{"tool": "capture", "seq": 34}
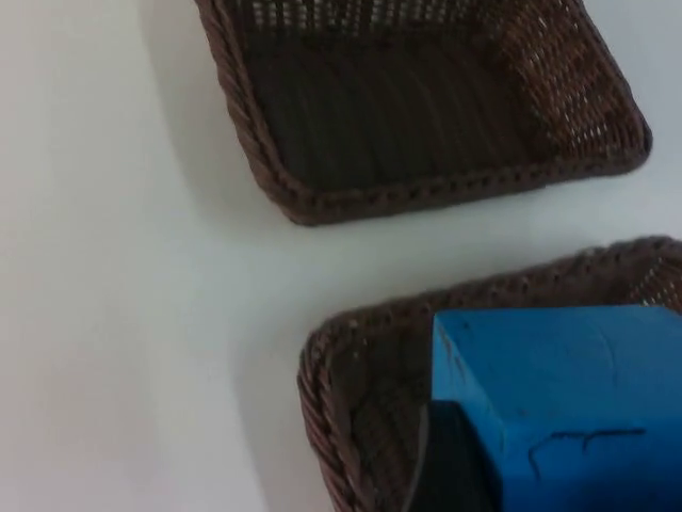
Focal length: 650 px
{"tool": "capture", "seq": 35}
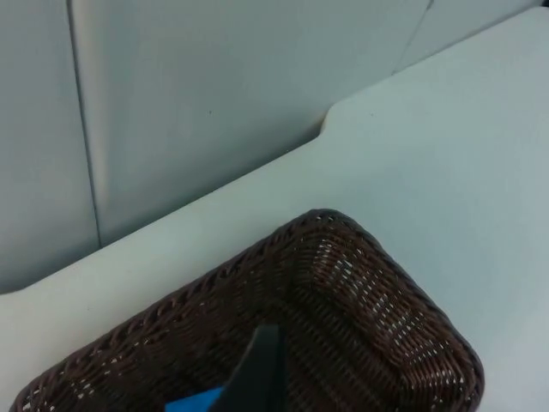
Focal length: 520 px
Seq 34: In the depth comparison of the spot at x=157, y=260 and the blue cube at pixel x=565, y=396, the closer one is the blue cube at pixel x=565, y=396.
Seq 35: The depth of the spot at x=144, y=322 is 356mm.
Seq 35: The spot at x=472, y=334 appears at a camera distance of 489mm.
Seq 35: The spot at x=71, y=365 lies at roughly 333mm from the camera.
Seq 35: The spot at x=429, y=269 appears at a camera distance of 518mm.
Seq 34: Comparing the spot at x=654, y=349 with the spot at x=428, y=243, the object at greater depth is the spot at x=428, y=243.
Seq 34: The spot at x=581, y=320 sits 122mm from the camera.
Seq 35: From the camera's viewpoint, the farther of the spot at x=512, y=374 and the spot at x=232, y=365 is the spot at x=512, y=374.
